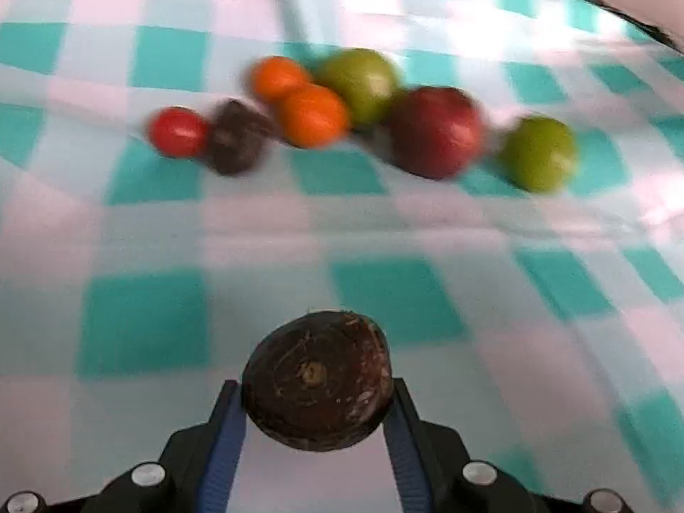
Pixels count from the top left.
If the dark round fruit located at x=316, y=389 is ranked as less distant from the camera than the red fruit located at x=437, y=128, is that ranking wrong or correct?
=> correct
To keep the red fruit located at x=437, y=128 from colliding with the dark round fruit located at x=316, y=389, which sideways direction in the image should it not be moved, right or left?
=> left
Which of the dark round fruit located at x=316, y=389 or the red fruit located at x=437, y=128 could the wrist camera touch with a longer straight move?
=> the red fruit
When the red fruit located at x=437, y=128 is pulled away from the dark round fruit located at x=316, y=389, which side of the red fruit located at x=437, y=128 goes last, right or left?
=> left
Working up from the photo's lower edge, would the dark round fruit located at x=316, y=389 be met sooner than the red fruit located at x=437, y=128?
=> yes
